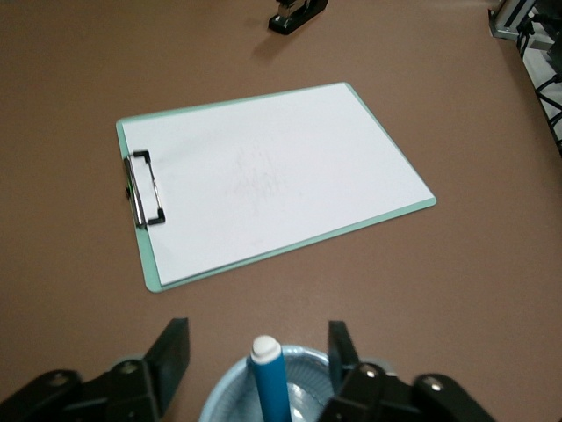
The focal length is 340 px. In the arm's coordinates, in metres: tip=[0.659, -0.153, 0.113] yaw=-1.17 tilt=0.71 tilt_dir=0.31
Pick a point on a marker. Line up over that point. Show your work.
Marker: pixel (270, 382)
Going straight down, the gripper lands at: (260, 336)
Gap right in the image ≈ 0.006 m
Gap up in the image ≈ -0.020 m
Image right, in the arm's axes = (cos(yaw), sin(yaw)) = (cos(-1.17), sin(-1.17)) = (0.390, -0.921)
Image up, in the arm's axes = (-sin(yaw), cos(yaw)) = (0.921, 0.390)
Move = gap right × image right + gap up × image up = 0.006 × (0.390, -0.921) + (-0.020) × (0.921, 0.390) = (-0.016, -0.013) m
Target = tip + move = (0.659, -0.153) + (-0.016, -0.013) = (0.643, -0.166) m
Distance to move = √((-0.016)² + (-0.013)²) = 0.021 m
Already lined up (within 0.02 m)? 0.021 ≥ 0.02, so no
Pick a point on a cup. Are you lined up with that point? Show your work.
Cup: pixel (303, 359)
Going straight down, the gripper lands at: (260, 336)
Gap right in the image ≈ 0.024 m
Gap up in the image ≈ -0.006 m
Image right, in the arm's axes = (cos(yaw), sin(yaw)) = (cos(-1.17), sin(-1.17)) = (0.390, -0.921)
Image up, in the arm's axes = (-sin(yaw), cos(yaw)) = (0.921, 0.390)
Move = gap right × image right + gap up × image up = 0.024 × (0.390, -0.921) + (-0.006) × (0.921, 0.390) = (0.004, -0.024) m
Target = tip + move = (0.659, -0.153) + (0.004, -0.024) = (0.663, -0.177) m
Distance to move = √(0.004² + (-0.024)²) = 0.024 m
Lined up (within 0.02 m)? 0.024 ≥ 0.02, so no
